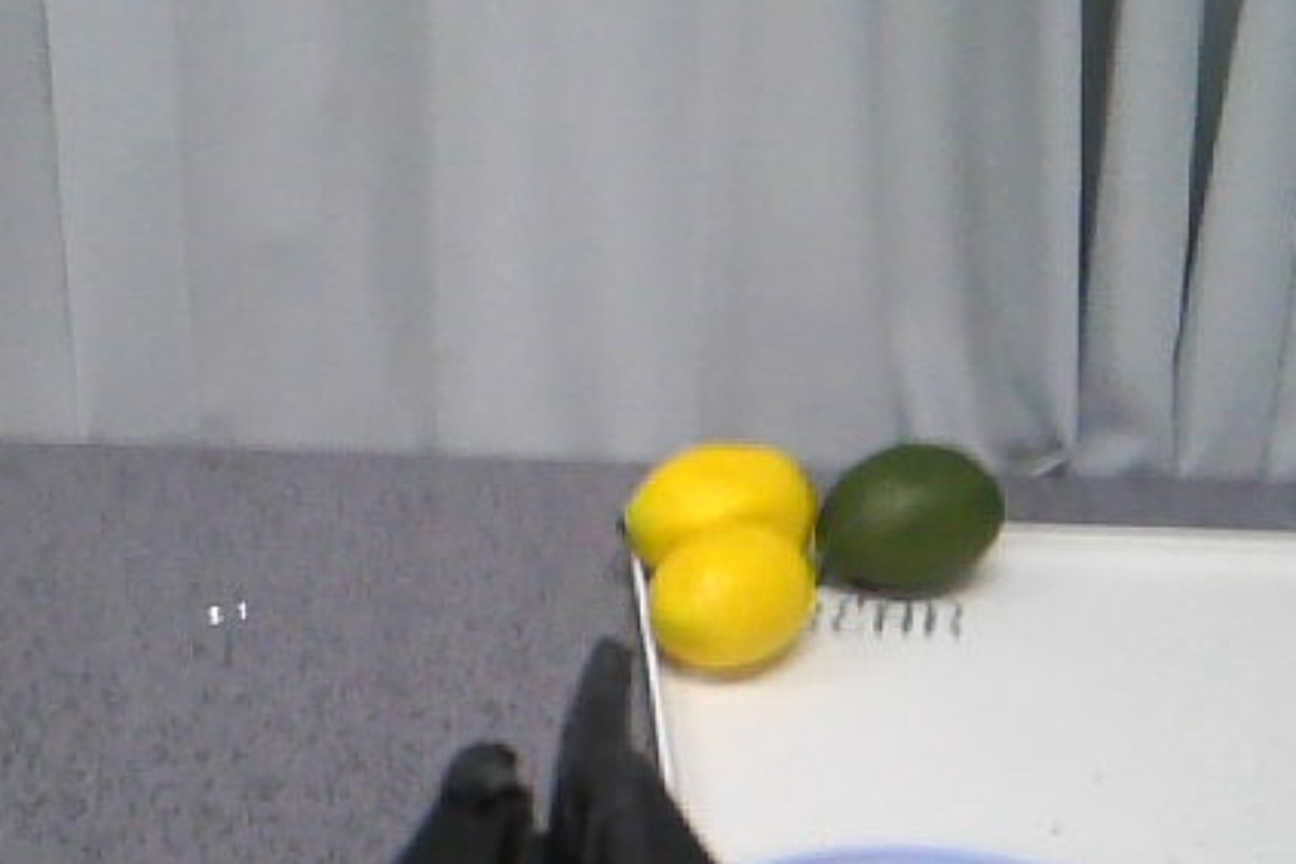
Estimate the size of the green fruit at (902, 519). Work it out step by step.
Actual size ~ 7.7 cm
Opposite edges: (819, 519), (1000, 519)
Size in the image = 1000 - 819 = 181 px
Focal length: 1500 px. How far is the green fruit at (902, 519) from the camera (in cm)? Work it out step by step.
Depth = focal length * actual size / size in the image = 1500 * 7.7 / 181 = 63.8 cm
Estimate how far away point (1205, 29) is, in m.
0.716
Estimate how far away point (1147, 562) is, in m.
0.718
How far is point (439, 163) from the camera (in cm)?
73.4
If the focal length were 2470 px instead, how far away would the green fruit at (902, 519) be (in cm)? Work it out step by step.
Depth = focal length * actual size / size in the image = 2470 * 7.7 / 181 = 105.1 cm
